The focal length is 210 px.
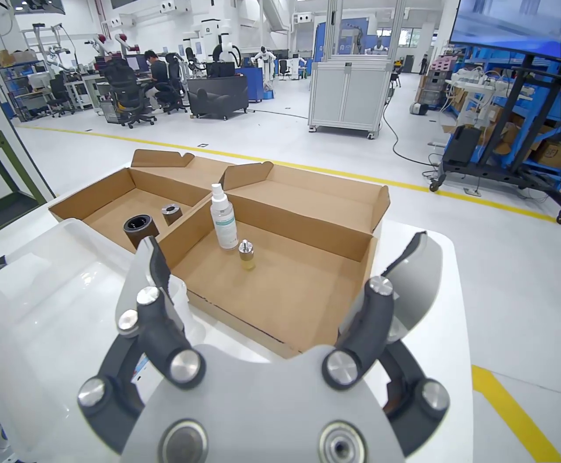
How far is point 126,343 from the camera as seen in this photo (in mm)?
75

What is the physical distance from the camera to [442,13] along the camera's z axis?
13.821 feet

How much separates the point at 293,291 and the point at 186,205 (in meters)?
0.358

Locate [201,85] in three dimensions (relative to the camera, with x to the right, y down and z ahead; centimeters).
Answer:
(-118.9, -234.0, 350.9)

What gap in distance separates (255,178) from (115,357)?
0.533 meters

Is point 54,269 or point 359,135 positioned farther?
point 359,135

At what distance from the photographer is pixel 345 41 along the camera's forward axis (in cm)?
252.7

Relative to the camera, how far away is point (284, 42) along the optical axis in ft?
20.701

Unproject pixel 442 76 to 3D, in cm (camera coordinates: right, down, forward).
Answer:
(335.5, -283.6, 372.5)

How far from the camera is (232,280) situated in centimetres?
37.1

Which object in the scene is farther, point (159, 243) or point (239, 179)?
point (239, 179)

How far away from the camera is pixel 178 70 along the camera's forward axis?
4045mm

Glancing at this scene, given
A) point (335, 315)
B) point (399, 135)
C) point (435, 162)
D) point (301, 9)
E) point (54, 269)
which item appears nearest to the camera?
point (335, 315)

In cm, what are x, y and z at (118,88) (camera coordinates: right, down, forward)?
(-256.3, -226.8, 338.6)

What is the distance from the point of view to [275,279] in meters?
0.369

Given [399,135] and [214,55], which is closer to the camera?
[399,135]

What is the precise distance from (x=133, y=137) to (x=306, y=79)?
6.068 metres

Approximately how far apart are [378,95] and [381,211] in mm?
2816

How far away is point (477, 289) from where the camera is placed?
3.444 feet

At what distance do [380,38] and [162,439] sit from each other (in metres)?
3.780

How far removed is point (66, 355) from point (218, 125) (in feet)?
12.286

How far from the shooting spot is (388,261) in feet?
1.281

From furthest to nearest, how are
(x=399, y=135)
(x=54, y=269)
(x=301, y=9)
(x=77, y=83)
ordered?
(x=301, y=9) > (x=77, y=83) > (x=399, y=135) > (x=54, y=269)
